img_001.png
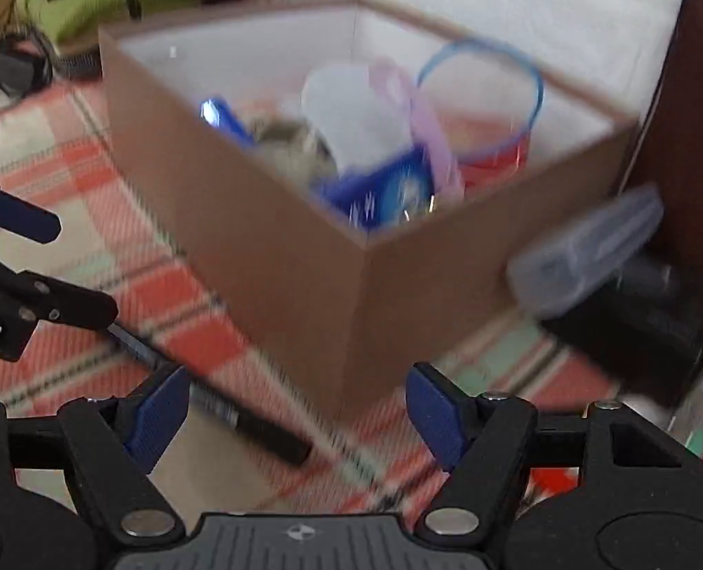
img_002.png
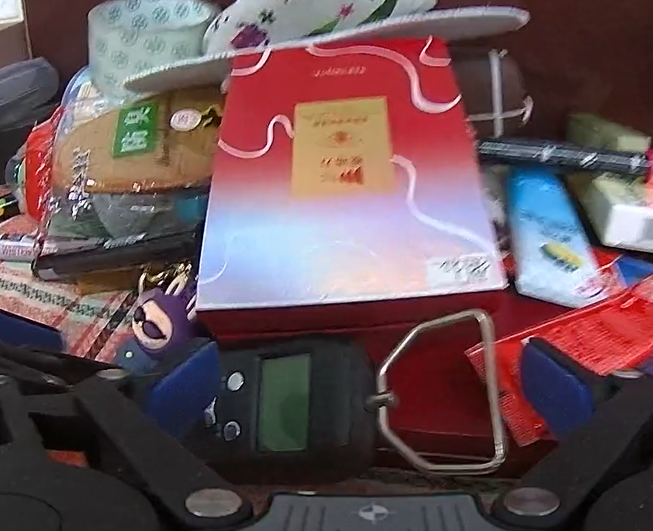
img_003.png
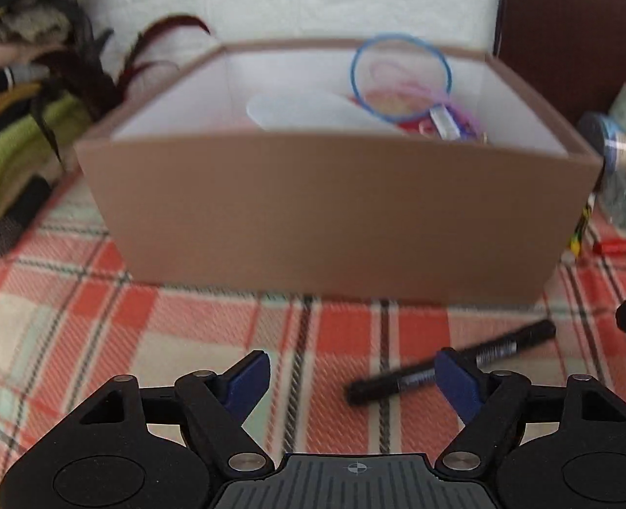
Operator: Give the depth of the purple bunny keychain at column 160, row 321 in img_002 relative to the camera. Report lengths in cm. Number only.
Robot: 20.6
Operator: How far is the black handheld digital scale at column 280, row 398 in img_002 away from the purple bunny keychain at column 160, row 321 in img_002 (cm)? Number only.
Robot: 6.4
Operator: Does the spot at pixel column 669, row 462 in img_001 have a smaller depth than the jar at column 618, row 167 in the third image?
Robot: yes
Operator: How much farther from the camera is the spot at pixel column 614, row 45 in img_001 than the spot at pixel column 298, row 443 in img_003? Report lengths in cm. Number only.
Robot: 12.5
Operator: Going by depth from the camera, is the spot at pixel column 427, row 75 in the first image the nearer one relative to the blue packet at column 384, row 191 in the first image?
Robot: no
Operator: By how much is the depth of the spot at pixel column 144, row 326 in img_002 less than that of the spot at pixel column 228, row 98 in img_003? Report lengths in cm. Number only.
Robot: 18.4
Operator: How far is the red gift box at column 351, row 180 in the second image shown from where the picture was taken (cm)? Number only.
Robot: 19.5
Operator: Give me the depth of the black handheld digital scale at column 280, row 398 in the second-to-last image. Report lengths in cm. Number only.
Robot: 17.2
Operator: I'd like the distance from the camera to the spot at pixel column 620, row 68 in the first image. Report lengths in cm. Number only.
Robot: 30.8
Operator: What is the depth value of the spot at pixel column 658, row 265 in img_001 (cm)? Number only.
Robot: 30.6
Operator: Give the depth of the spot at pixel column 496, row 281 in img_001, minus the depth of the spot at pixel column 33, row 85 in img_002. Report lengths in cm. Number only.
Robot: -13.1
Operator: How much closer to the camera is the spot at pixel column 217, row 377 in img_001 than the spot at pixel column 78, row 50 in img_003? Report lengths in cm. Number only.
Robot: 4.1
